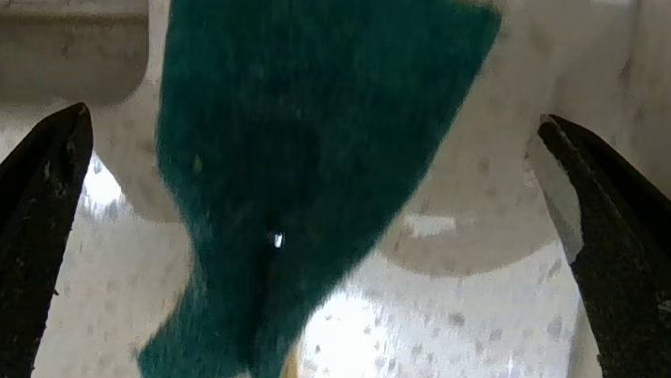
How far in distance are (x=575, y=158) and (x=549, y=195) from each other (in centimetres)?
1.4

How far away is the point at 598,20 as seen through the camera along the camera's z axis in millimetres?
123

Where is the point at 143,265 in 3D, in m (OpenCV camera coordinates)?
(-0.044, 0.018, 0.135)

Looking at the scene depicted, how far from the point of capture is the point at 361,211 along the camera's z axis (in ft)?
0.417

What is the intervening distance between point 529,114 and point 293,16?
53 millimetres

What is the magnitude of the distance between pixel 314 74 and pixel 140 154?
0.043 meters

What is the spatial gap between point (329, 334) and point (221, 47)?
0.070 metres

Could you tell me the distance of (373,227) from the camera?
130mm

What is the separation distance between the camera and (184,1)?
0.362ft

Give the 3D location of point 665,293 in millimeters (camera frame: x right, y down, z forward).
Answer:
(42, 13, 84)

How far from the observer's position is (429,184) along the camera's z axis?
132 mm

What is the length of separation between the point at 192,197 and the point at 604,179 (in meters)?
0.075

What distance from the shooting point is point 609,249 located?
0.098 meters

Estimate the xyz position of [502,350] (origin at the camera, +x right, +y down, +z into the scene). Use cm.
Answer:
(3.7, 3.7, 14.5)

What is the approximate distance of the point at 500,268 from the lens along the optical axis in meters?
0.139

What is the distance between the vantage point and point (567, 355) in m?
0.146

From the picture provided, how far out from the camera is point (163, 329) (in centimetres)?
13.6

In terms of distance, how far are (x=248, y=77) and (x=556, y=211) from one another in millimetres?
62
